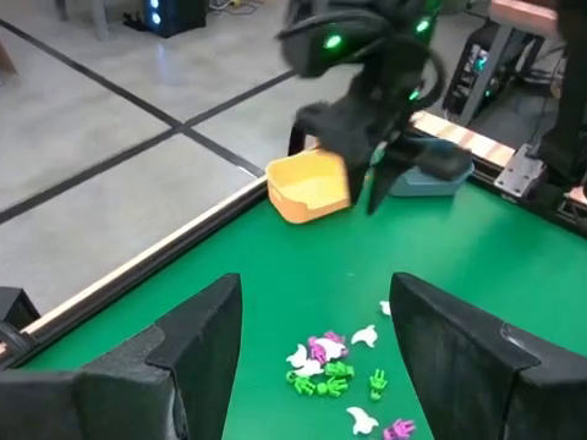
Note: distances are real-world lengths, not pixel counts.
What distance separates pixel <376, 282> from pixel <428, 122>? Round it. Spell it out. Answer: fifty-two centimetres
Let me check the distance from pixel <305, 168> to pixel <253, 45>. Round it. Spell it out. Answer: three hundred nineteen centimetres
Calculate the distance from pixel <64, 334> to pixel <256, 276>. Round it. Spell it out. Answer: twenty-five centimetres
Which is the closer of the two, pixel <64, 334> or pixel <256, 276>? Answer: pixel <64, 334>
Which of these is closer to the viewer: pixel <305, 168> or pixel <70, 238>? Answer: pixel <305, 168>
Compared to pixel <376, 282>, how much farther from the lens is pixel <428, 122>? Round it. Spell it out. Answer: thirty-six centimetres
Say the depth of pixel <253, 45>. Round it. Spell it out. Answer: three hundred fifty-one centimetres
